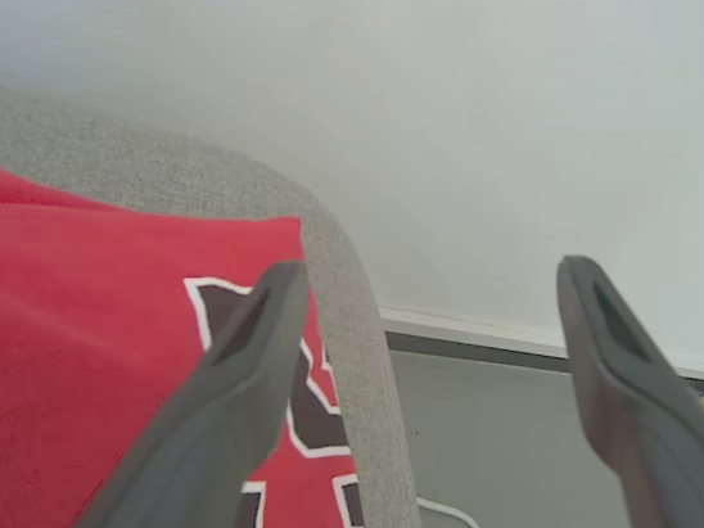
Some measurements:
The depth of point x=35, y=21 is 38.7 centimetres.
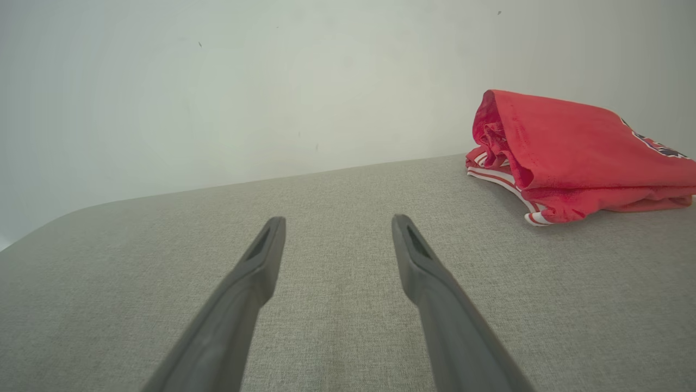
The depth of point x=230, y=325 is 6.4 centimetres.
